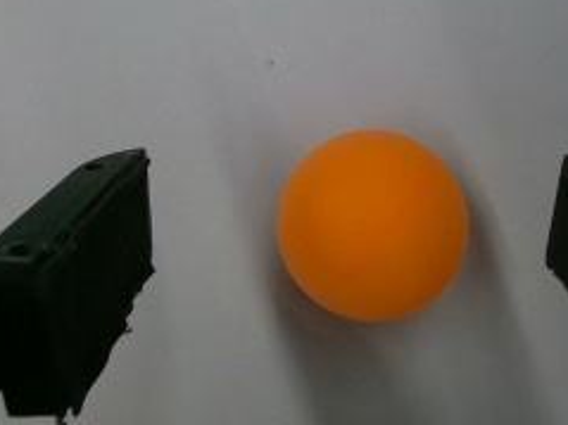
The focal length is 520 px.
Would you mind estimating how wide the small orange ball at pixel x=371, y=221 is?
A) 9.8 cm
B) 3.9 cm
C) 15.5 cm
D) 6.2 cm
B
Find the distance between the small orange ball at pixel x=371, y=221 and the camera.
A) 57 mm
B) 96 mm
B
